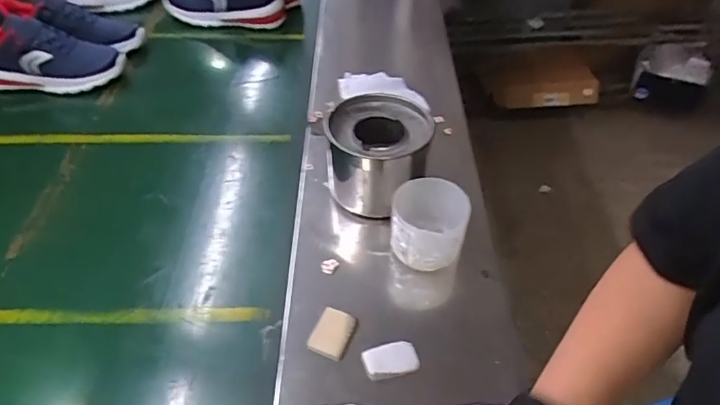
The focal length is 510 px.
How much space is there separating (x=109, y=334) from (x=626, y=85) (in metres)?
1.936

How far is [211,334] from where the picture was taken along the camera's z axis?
1.995 ft

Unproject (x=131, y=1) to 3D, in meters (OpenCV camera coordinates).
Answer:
(-0.479, -0.424, 1.112)

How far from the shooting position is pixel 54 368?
574mm

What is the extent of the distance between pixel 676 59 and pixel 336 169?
1645mm

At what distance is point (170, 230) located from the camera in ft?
2.446

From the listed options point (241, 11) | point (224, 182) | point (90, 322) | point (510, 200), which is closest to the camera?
point (90, 322)

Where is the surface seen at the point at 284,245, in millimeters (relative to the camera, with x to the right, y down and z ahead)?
(-109, 63, 744)

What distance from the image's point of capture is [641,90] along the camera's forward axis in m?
1.808

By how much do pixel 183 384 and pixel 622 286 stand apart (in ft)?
1.517

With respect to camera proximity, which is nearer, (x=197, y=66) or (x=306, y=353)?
(x=306, y=353)

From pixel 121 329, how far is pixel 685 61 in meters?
1.993

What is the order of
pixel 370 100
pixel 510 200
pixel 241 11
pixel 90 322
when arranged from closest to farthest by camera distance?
pixel 90 322, pixel 370 100, pixel 241 11, pixel 510 200

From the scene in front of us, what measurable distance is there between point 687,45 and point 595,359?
187.9cm

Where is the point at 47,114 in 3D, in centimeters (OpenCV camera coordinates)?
(-62.6, -17.6, 105.5)

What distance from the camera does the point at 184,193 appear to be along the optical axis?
2.662 ft

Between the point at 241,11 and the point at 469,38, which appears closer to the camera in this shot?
the point at 241,11

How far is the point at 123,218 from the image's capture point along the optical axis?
75.2cm

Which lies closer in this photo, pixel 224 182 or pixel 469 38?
pixel 224 182

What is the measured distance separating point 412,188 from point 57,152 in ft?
1.925

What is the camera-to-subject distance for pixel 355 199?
28.29 inches

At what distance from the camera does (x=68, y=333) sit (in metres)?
0.603

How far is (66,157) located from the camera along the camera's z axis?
0.825 meters
